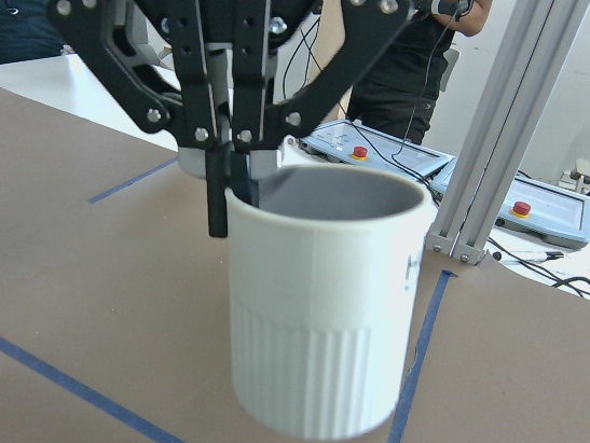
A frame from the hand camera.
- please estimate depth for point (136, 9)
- 18.8 centimetres
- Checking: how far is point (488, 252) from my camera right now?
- 60.8 centimetres
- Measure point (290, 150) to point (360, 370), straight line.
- 92.7 centimetres
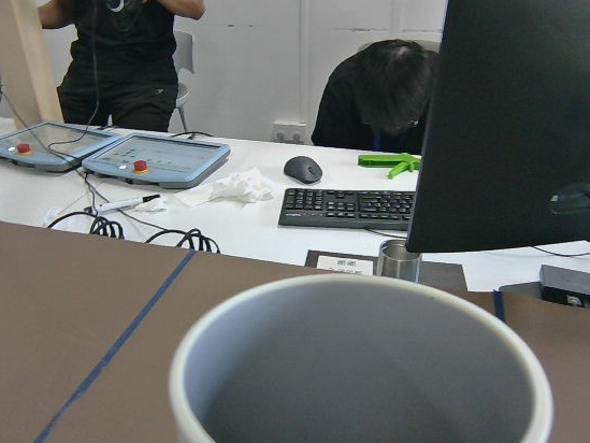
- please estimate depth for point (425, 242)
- 62.3 centimetres
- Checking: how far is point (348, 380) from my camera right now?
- 15.3 centimetres
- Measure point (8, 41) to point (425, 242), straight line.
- 124.4 centimetres
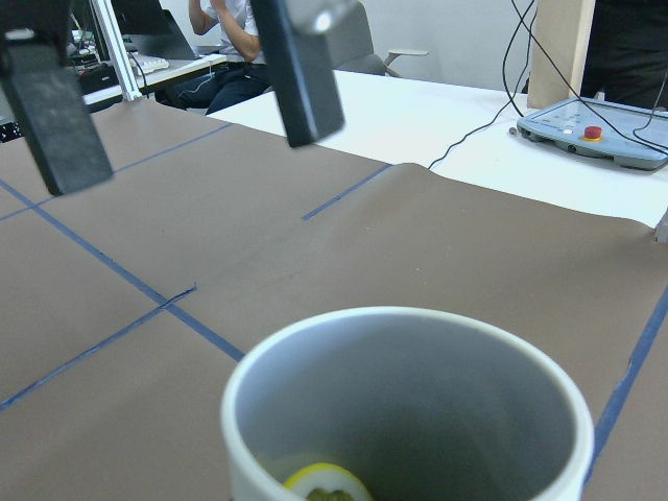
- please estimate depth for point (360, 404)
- 16.0 centimetres
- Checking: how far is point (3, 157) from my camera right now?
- 96.8 centimetres
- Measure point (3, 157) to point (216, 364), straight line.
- 82.4 centimetres
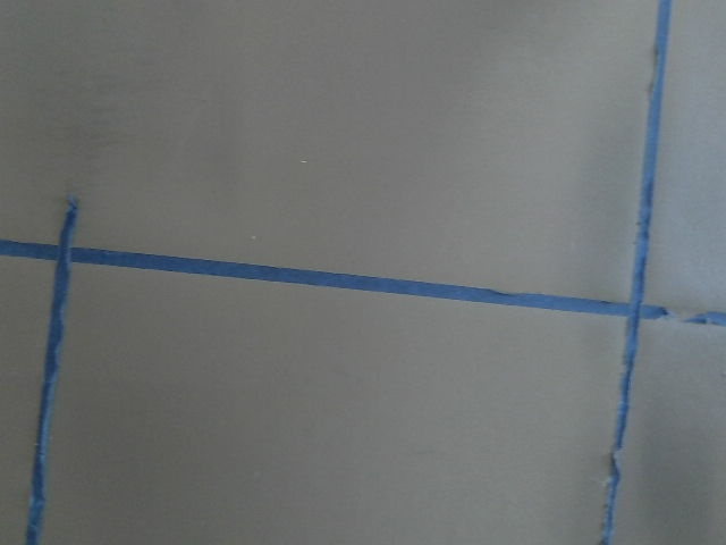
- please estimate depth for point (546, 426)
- 38.3 centimetres
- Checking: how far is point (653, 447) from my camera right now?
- 39.4 centimetres
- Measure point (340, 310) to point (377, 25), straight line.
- 19.9 centimetres
